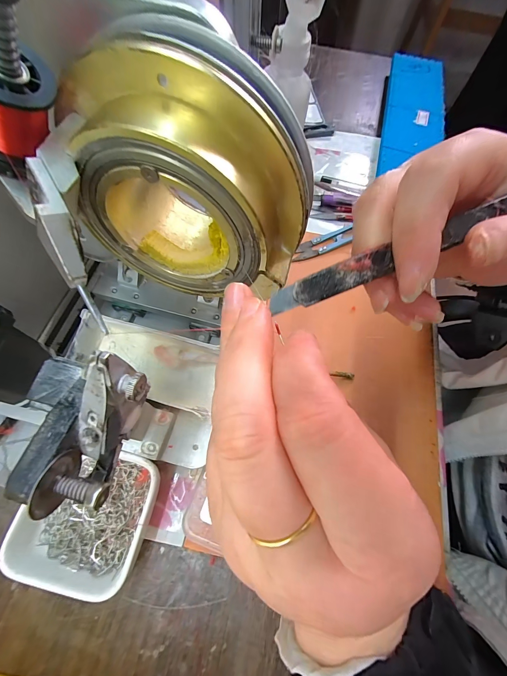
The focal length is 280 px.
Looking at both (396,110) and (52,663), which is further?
(396,110)

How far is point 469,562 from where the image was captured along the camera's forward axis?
227mm

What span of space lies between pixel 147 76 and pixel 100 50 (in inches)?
0.65

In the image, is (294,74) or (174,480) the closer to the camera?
(174,480)

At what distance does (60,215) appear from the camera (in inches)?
4.03

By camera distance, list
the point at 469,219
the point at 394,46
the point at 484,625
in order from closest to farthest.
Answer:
the point at 469,219 < the point at 484,625 < the point at 394,46

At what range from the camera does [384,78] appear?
489mm

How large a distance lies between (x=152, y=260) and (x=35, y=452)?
106 millimetres

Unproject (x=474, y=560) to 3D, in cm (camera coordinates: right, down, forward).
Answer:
(17.7, 17.8, 22.7)

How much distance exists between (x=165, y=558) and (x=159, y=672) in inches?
2.34

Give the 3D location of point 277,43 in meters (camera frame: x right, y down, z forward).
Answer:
(0.019, -0.232, 0.222)

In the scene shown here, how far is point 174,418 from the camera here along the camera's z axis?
215 millimetres

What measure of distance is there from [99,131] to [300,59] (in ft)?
0.978

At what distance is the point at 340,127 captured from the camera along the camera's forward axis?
0.421 metres

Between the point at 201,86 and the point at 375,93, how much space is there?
1.767ft

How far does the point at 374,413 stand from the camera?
0.827ft

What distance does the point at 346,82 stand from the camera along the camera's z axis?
1.547 ft

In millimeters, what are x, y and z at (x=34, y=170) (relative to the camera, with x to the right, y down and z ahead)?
(-78, -60, 101)

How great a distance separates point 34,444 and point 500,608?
29.8cm

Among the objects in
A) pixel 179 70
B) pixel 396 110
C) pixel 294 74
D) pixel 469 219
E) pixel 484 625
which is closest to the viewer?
pixel 179 70

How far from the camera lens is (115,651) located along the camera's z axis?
0.183m

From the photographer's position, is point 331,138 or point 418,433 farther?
point 331,138

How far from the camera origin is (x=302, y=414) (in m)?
0.068
